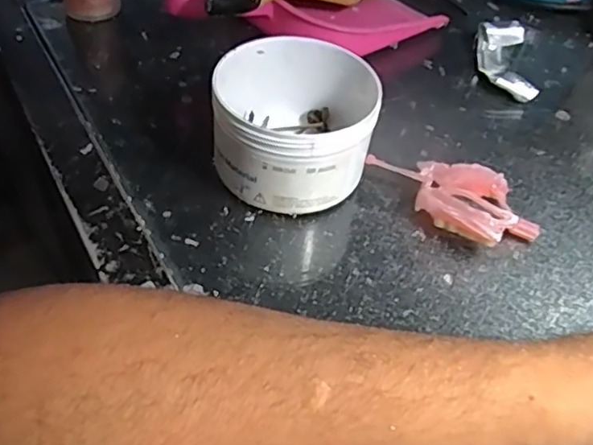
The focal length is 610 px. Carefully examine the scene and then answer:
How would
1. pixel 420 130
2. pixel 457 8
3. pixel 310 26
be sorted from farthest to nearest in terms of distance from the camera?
pixel 457 8 > pixel 310 26 > pixel 420 130

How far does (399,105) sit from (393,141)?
4.0cm

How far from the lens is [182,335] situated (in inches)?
8.46

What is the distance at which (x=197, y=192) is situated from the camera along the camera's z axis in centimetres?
35.4

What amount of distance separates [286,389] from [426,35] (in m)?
0.379

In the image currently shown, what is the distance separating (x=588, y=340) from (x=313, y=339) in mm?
96

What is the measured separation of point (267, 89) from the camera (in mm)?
384

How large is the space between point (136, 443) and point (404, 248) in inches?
7.51

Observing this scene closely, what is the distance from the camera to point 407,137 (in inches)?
16.15

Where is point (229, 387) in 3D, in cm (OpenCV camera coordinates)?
(-2.3, 5.6, 20.6)

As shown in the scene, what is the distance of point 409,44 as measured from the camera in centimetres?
49.2

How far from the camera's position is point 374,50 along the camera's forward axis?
0.474 meters

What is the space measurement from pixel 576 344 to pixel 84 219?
25.0cm

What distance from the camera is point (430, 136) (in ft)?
1.356

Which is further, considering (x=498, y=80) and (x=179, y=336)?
(x=498, y=80)

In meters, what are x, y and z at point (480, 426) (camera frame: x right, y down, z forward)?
(0.061, 0.067, 0.204)

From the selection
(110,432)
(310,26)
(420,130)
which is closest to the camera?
(110,432)

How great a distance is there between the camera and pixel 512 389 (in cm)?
20.5

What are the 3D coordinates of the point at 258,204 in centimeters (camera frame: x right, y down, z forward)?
(-2.1, -1.0, 34.2)

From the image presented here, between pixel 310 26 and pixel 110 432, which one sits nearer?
pixel 110 432

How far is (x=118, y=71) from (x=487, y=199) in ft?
0.872

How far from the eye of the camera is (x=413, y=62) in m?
0.473

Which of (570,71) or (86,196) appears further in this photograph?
(570,71)
